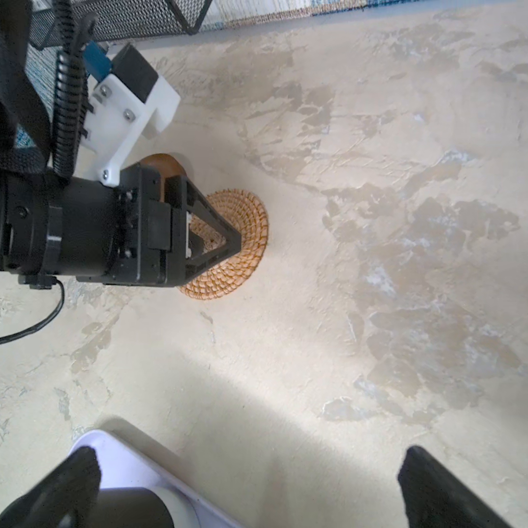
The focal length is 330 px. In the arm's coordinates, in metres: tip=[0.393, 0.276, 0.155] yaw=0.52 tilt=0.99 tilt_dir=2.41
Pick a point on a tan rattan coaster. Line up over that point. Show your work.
Tan rattan coaster: at (237, 205)
Going straight down, the gripper lands at: (339, 458)
Error right in the image ≈ -0.068 m
Error up in the image ≈ 0.201 m
Image right, in the arm's axes = (cos(yaw), sin(yaw)) = (cos(0.52), sin(0.52)) = (0.868, 0.497)
Image up, in the arm's axes = (-sin(yaw), cos(yaw)) = (-0.497, 0.868)
Move = error right * image right + error up * image up = -0.068 * (0.868, 0.497) + 0.201 * (-0.497, 0.868) = (-0.159, 0.141) m
Target = tip + move = (0.393, 0.276) + (-0.159, 0.141) = (0.234, 0.417) m
Distance to move = sqrt((-0.159)^2 + 0.141^2) = 0.213 m
Lined up to begin with (within 0.02 m)? 0.213 >= 0.02, so no
